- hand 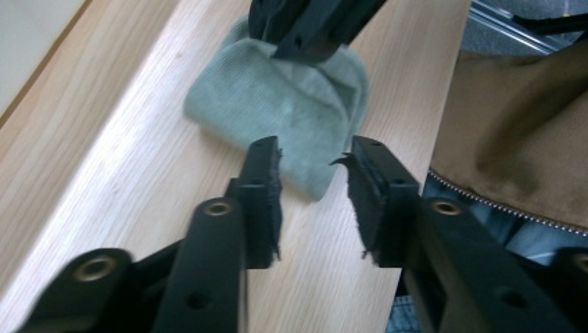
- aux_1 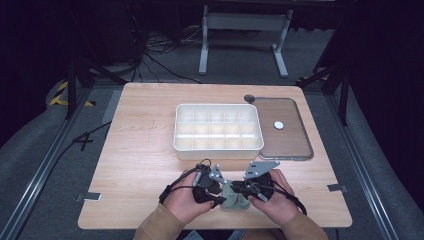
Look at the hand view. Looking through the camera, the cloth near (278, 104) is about 12.3 cm away.
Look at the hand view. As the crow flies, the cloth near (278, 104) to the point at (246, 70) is 1.8 cm.
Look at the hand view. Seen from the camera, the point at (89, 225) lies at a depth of 14.4 cm.
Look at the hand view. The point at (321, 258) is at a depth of 15.7 cm.
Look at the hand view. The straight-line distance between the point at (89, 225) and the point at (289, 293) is 10.3 cm.
